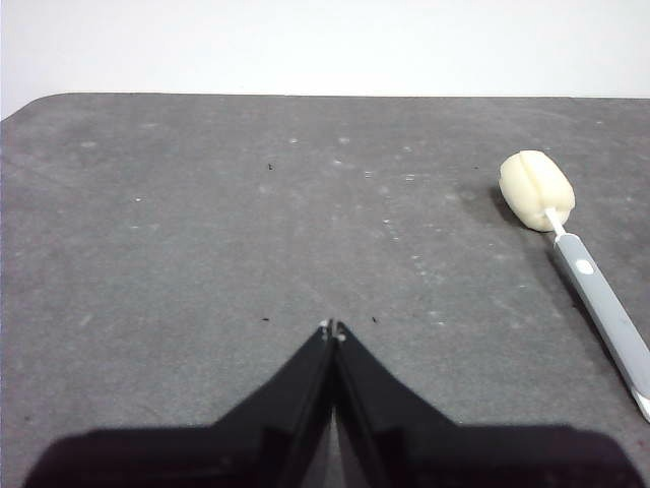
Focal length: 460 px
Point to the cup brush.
(579, 253)
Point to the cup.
Not in this picture.
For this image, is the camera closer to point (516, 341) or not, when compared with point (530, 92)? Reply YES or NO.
YES.
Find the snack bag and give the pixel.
Not visible.
